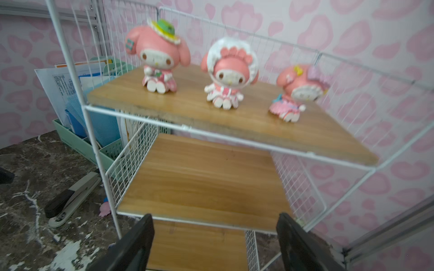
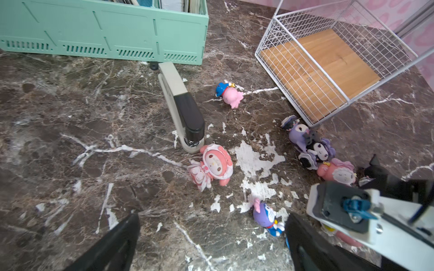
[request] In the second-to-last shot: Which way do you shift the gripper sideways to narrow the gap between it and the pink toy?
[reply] Right.
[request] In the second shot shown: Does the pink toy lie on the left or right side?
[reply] Right.
